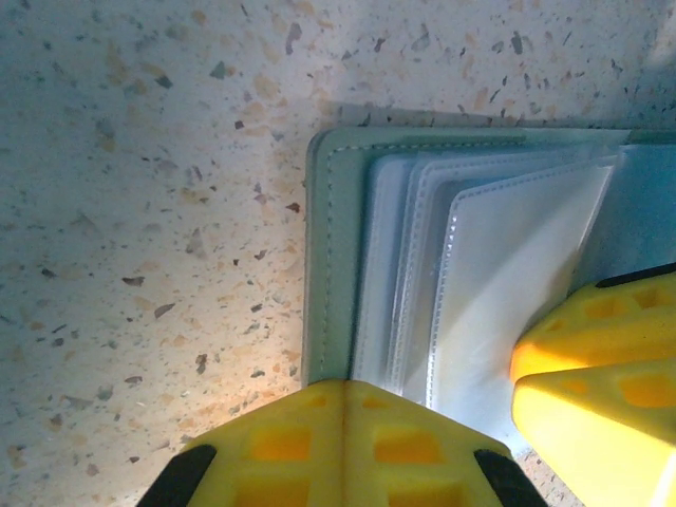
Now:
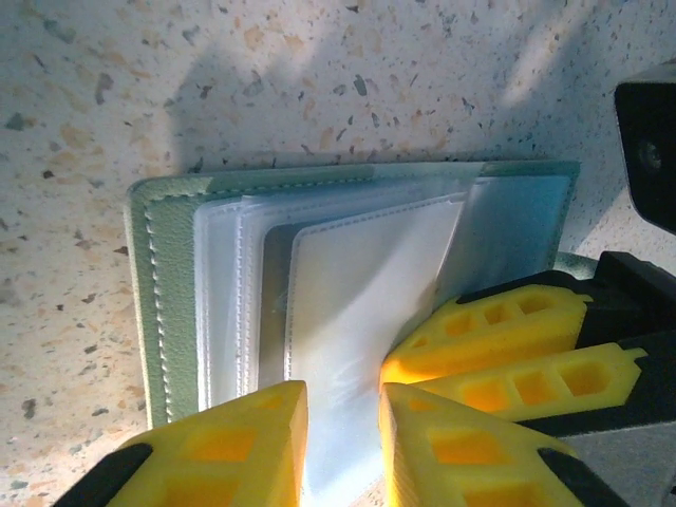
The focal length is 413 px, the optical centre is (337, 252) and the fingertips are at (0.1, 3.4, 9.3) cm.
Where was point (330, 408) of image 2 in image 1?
[465, 387]
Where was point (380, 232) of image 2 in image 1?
[533, 197]
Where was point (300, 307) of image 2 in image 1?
[452, 271]
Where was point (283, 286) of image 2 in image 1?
[439, 250]
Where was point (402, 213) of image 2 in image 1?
[553, 178]
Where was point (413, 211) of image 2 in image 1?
[563, 176]
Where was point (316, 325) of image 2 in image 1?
[464, 292]
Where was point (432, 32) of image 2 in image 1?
out of view
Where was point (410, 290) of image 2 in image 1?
[550, 267]
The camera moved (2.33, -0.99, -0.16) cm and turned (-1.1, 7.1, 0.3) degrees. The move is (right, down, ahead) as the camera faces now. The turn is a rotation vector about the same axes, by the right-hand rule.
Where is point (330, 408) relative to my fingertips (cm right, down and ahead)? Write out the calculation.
In image 1: (465, 387)
Lens distortion: small
Corrected for the turn = (465, 387) rotated by (1.1, -7.1, -0.3) degrees = (411, 374)
Parallax in x = 411 - 330 = 81 px
Pixels from centre = 411 - 337 = 74 px
Depth = (focal length · move right - pixels from centre · move ahead) / parallax = (413 · 2.33 - 74 · (-0.16)) / 81 = (962.29 - (-11.84)) / 81 = 974.13 / 81 = 12.0 cm
Right of the camera = (x - centre x) · depth / focal length = (330 - 337) · 12.0 / 413 = -0.2 cm
Down from the camera = (y - centre y) · depth / focal length = (408 - 252) · 12.0 / 413 = 4.5 cm
From the fingertips = (right, down, depth) - fingertips = (-0.2, 4.5, 12.0) - (0.1, 3.4, 9.3) = (-0.3, 1.1, 2.7) cm
Between the fingers? no
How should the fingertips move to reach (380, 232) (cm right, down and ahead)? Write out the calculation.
In image 1: (533, 197)
Lens distortion: small
Corrected for the turn = (533, 197) rotated by (1.1, -7.1, -0.3) degrees = (474, 191)
Parallax in x = 474 - 380 = 94 px
Pixels from centre = 474 - 337 = 137 px
Depth = (focal length · move right - pixels from centre · move ahead) / parallax = (413 · 2.33 - 137 · (-0.16)) / 94 = (962.29 - (-21.92)) / 94 = 984.21 / 94 = 10.5 cm
Right of the camera = (x - centre x) · depth / focal length = (380 - 337) · 10.5 / 413 = 1.1 cm
Down from the camera = (y - centre y) · depth / focal length = (232 - 252) · 10.5 / 413 = -0.5 cm
From the fingertips = (right, down, depth) - fingertips = (1.1, -0.5, 10.5) - (0.1, 3.4, 9.3) = (1.0, -3.9, 1.2) cm
Between the fingers? no
